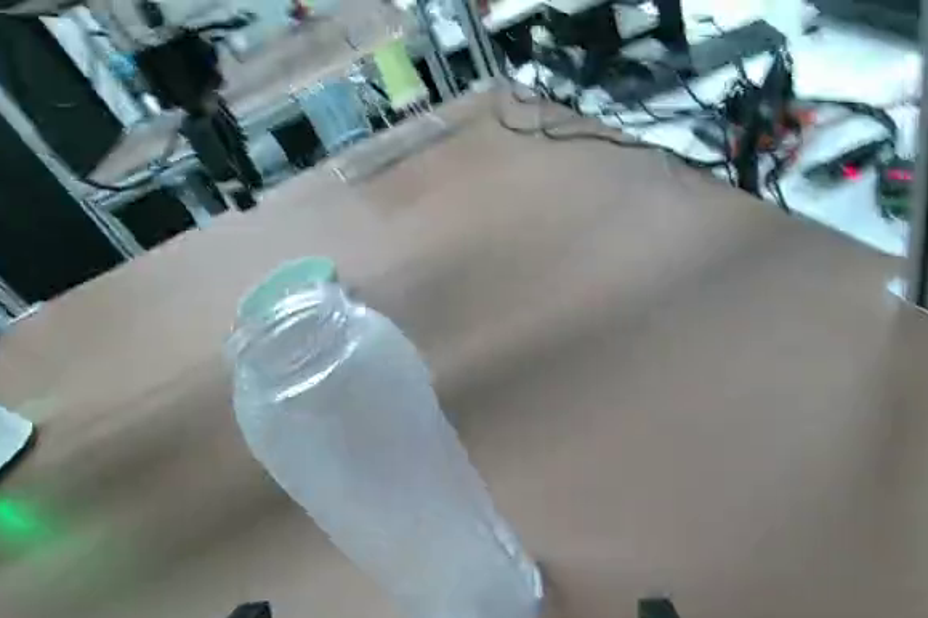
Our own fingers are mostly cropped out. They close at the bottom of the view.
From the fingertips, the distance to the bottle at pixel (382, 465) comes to 12.5 centimeters.
